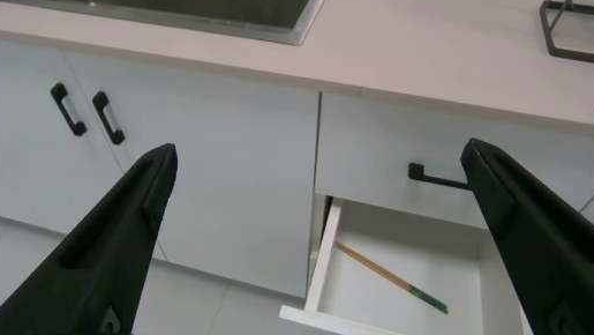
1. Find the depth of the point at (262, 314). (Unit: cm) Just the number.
101.5
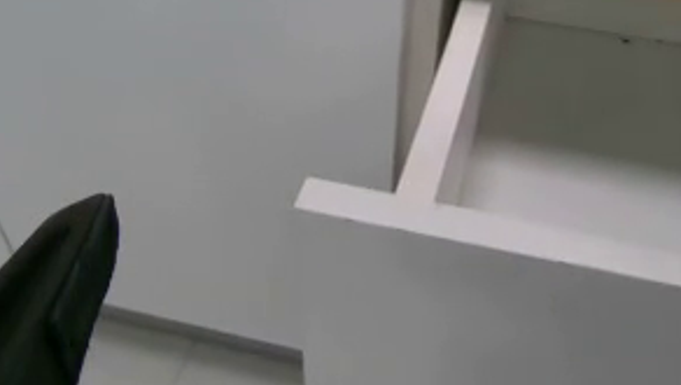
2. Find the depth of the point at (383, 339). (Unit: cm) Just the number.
33.1
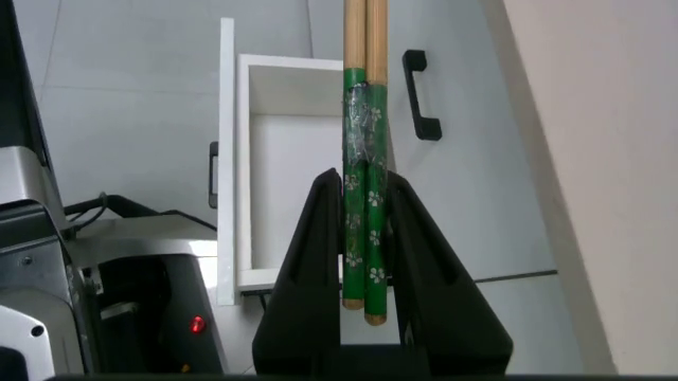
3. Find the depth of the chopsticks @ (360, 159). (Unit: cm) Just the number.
11.0
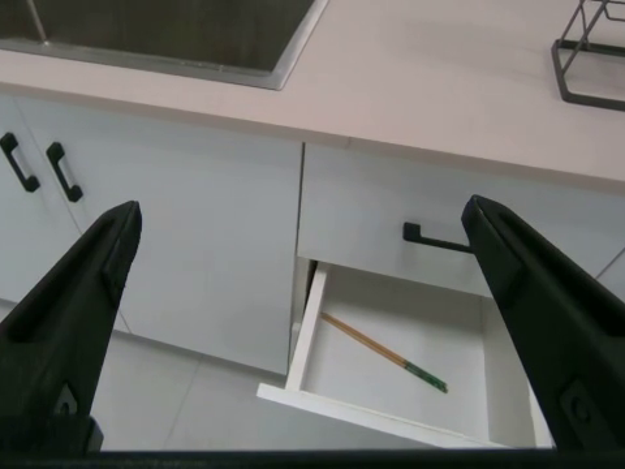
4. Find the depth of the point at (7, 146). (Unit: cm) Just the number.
57.9
